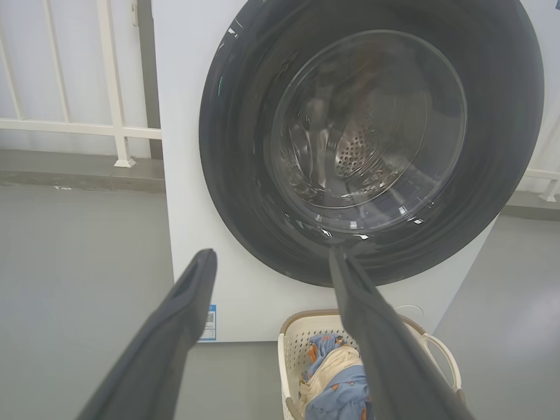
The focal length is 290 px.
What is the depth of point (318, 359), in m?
0.530
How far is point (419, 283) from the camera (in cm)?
59.7
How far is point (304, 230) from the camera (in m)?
0.483
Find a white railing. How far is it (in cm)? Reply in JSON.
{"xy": [42, 125], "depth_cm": 123.5}
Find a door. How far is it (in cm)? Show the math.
Position in the image: (235, 174)
Edges: (199, 143), (535, 143)
Apparent size = 535 - 199 = 336 px
Physical size ~ 48.0 cm
Distance from the camera = focal length * physical size / apparent size = 290 * 48.0 / 336 = 41.4 cm
